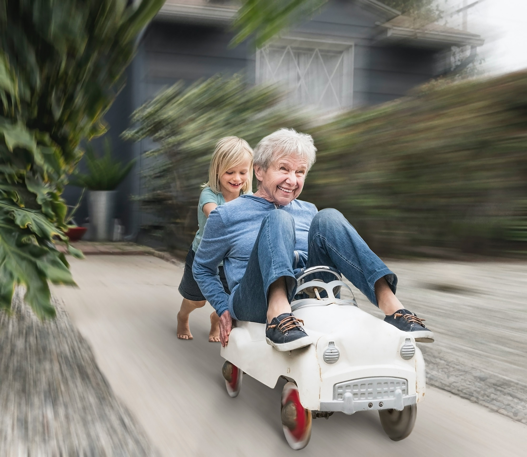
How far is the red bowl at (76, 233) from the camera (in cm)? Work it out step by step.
Edges: (66, 232), (87, 229)
Physical span ≈ 34.8 cm
Span in pixels = sqrt((87 - 66)^2 + (232 - 229)^2) = 21 px
Focal length ≈ 530 px
Depth = focal length * physical span / span in pixels = 530 * 34.8 / 21 = 878.3 cm
